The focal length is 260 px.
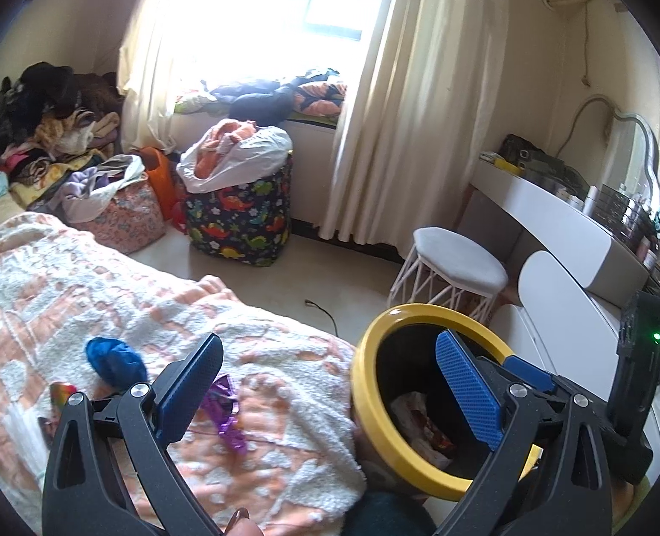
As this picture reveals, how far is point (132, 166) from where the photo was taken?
95.7cm

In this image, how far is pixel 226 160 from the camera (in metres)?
0.894

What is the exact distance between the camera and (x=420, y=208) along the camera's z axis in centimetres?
120.0

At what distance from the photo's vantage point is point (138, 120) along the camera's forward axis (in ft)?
3.466

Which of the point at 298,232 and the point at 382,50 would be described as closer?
the point at 382,50

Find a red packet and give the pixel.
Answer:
(62, 394)

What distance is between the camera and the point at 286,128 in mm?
1192

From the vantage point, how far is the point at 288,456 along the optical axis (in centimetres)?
18.2

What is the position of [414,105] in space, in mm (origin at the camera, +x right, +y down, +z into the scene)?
(384, -729, 978)

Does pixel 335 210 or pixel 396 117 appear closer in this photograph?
pixel 396 117

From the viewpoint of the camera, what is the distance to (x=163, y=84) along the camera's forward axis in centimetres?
98.1

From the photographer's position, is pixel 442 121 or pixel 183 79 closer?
pixel 442 121

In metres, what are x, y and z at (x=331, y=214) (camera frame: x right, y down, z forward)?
(0.008, -0.256, 1.238)

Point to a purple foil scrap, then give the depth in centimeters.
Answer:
[224, 409], 17.7 centimeters

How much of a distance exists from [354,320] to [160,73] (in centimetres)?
167.5

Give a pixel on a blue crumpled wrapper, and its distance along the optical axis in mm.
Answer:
(115, 358), 159 mm

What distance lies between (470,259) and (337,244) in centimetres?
85.9

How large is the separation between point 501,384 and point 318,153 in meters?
1.318

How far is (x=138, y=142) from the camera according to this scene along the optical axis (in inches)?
44.40

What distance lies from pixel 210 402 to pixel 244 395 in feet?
0.148
